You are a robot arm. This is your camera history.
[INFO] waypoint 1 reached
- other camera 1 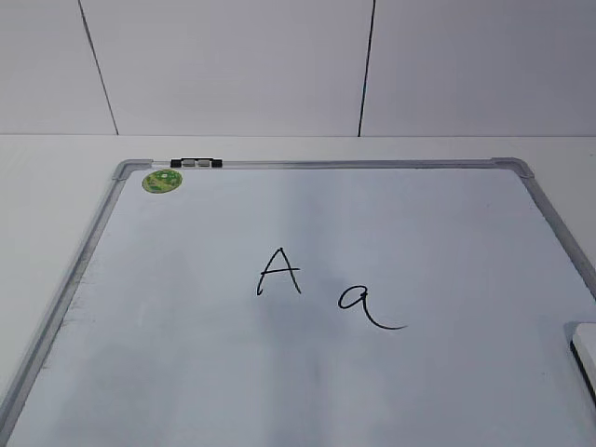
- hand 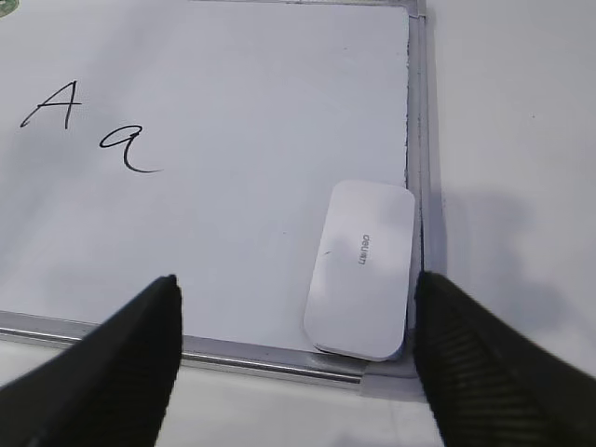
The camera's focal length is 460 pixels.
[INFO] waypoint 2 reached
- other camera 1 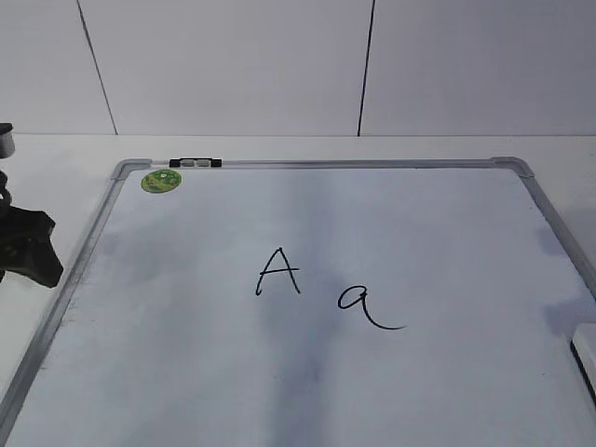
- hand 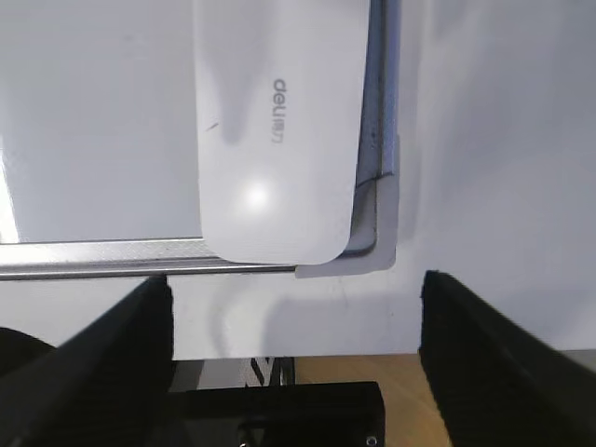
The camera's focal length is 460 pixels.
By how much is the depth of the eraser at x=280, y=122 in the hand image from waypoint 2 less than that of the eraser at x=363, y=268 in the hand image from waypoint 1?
13.1 centimetres

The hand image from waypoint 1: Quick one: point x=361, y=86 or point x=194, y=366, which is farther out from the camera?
point x=361, y=86

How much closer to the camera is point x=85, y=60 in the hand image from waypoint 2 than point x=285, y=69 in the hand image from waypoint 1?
28.2 centimetres

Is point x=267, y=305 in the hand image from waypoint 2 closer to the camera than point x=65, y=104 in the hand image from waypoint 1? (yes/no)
yes

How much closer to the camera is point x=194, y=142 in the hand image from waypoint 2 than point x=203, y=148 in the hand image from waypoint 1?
21.1 centimetres

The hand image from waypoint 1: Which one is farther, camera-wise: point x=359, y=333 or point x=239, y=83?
point x=239, y=83

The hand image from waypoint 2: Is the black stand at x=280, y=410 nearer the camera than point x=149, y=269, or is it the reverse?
point x=149, y=269

